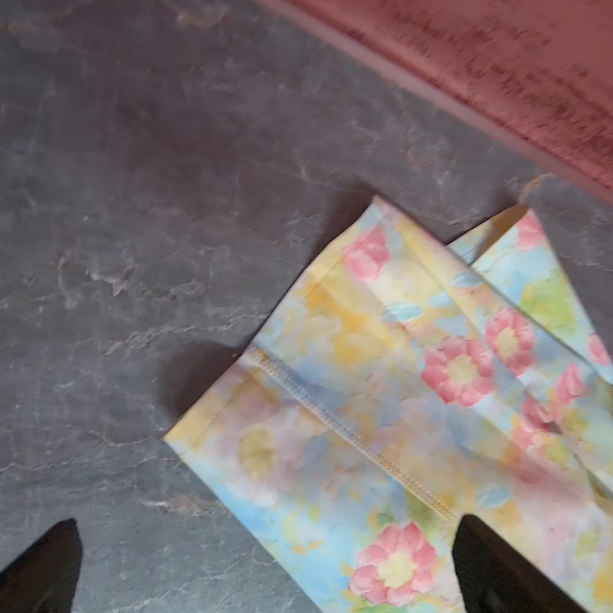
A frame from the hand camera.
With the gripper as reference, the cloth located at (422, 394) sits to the right.
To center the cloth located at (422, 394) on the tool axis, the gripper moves 10.5 cm to the right and 6.8 cm down.
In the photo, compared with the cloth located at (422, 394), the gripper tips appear lower.
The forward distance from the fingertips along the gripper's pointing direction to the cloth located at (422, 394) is 14.6 cm.
